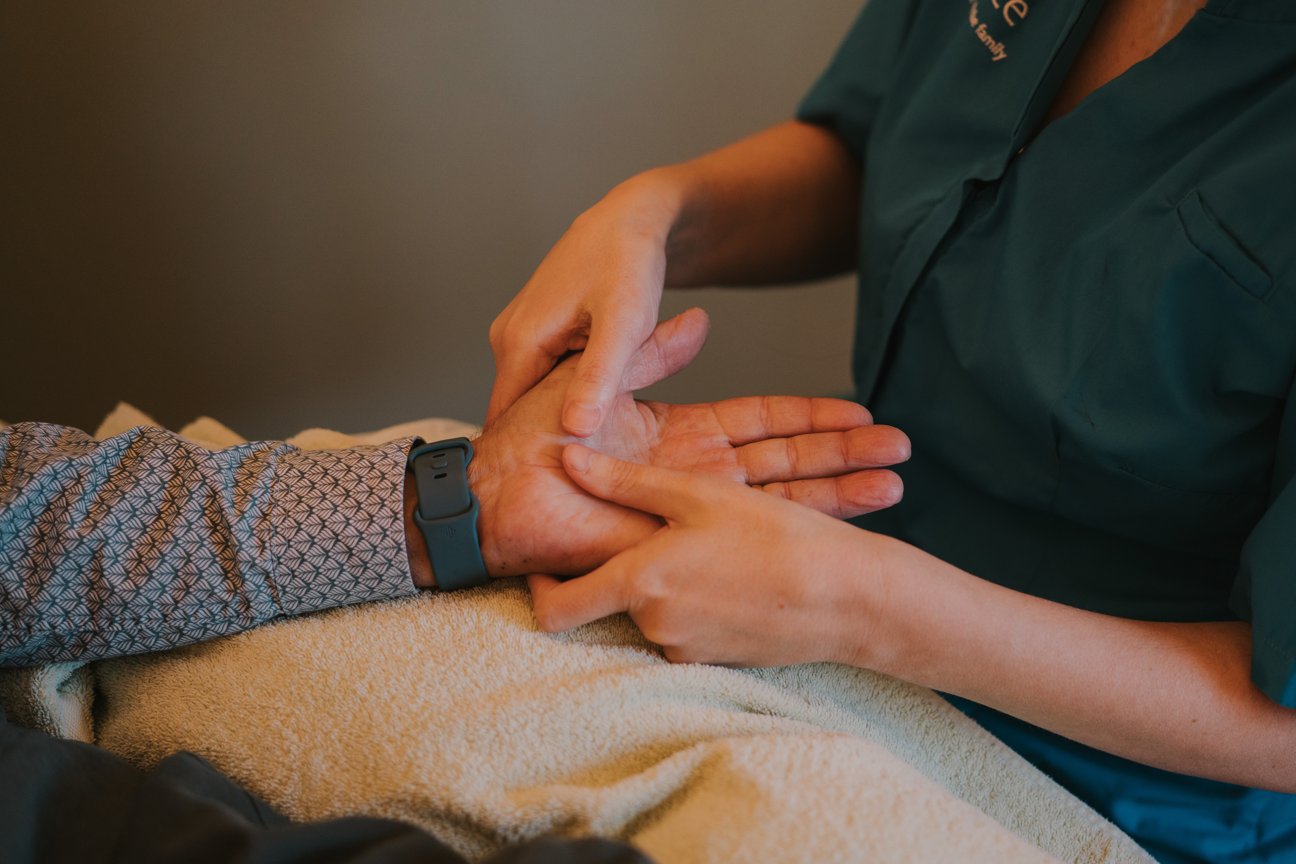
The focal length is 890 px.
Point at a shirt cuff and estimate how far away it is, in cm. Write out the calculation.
Pixel: (338, 527)
Edge pixels: (314, 610), (364, 446)
Span in pixels = sqrt((364 - 314)^2 + (610 - 446)^2) = 171 px
True span: about 7.5 cm
Distance = focal length * true span / span in pixels = 890 * 7.5 / 171 = 39.0 cm
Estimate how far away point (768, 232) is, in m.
0.56
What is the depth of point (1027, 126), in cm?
42.2
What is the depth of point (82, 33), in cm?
57.4
